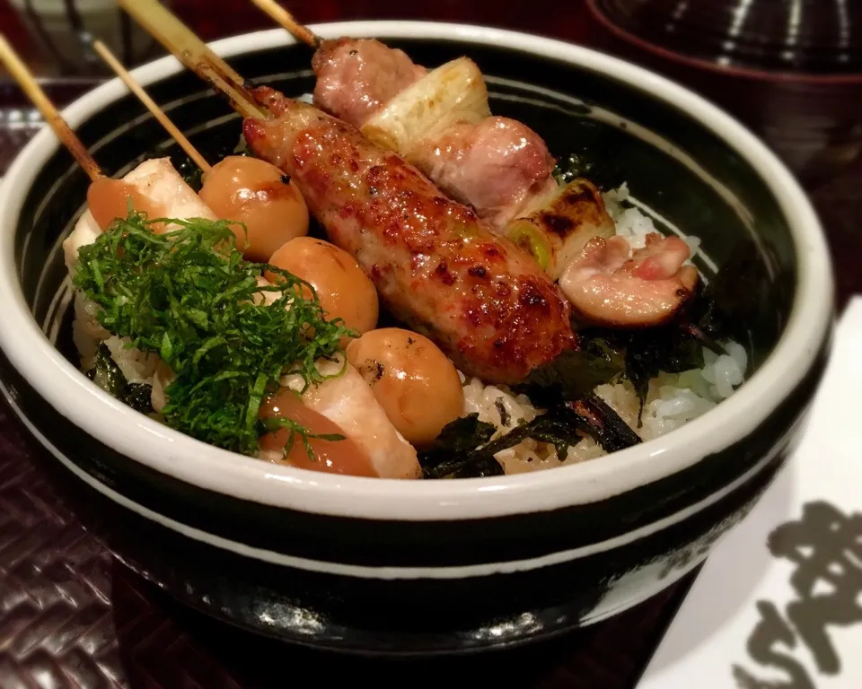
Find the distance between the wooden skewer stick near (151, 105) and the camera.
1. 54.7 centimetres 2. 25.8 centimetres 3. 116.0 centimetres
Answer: 2
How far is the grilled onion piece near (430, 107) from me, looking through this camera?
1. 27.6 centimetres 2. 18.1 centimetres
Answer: 1
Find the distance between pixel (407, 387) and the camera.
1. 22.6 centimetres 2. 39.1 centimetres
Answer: 1
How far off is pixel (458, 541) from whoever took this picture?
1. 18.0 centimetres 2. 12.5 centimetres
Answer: 1
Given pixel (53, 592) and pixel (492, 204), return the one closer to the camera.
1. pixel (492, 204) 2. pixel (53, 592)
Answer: 2
